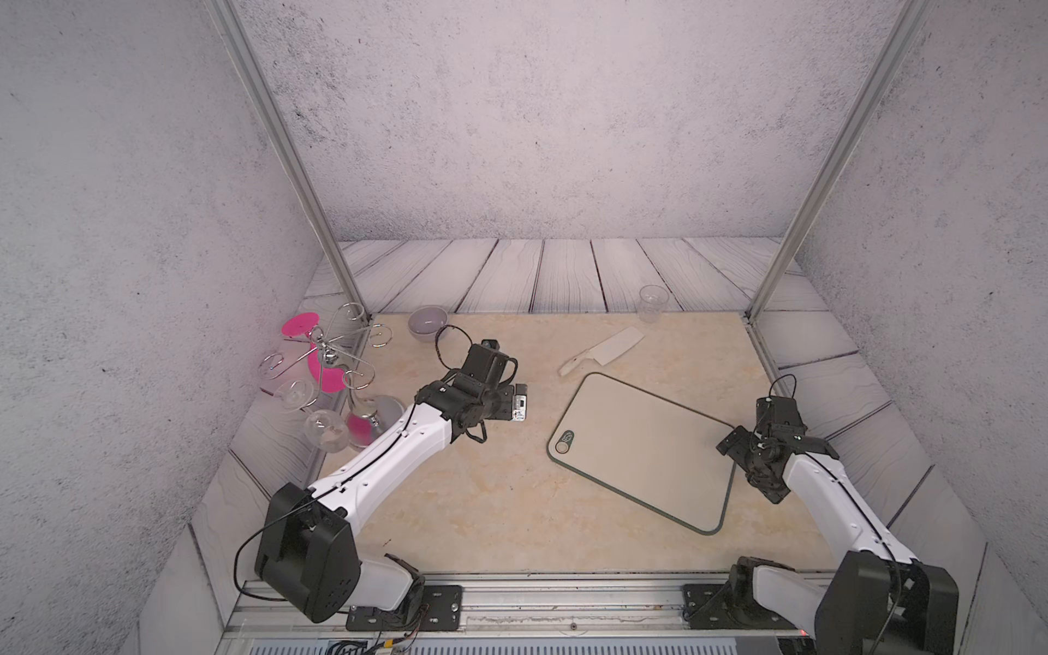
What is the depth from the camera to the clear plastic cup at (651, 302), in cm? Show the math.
Edge pixels: (644, 320), (658, 283)
Actual size ≈ 11.4 cm
Apparent size = sqrt((658 - 644)^2 + (320 - 283)^2) = 40 px
Focal length ≈ 410 px
Depth = focal length * actual size / apparent size = 410 * 11.4 / 40 = 116.8 cm
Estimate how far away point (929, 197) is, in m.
0.714
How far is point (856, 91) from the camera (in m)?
0.822
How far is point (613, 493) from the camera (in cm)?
88.7
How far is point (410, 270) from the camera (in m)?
1.157
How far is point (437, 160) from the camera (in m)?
0.931
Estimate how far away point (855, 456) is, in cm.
88.7
